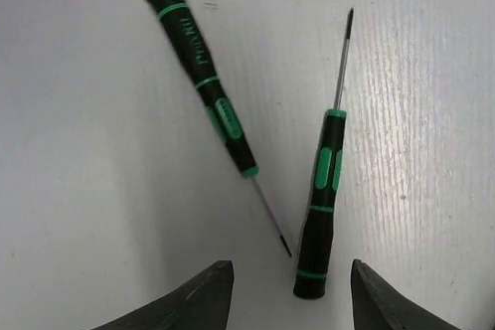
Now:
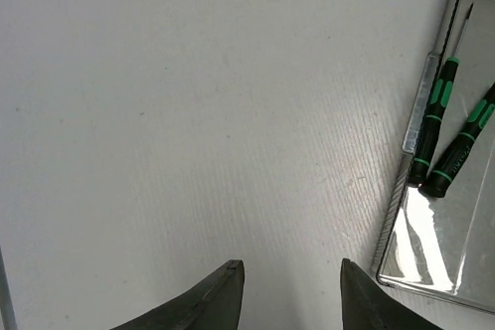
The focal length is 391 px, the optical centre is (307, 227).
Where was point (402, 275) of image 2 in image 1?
out of view
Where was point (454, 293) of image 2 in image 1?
out of view
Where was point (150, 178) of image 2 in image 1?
out of view
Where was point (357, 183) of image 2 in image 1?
out of view
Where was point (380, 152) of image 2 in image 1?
out of view
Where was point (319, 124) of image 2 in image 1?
hidden
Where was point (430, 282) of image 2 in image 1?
out of view
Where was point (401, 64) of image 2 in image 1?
out of view
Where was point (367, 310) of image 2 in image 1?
on the gripper
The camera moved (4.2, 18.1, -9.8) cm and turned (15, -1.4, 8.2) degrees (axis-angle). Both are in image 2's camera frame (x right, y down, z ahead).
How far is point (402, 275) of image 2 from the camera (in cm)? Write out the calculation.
Match in image 1: out of view, so can't triangulate
Depth by eye ≈ 29.1 cm
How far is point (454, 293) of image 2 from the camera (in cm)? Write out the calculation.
Match in image 1: out of view, so can't triangulate
Depth by eye ≈ 29.0 cm
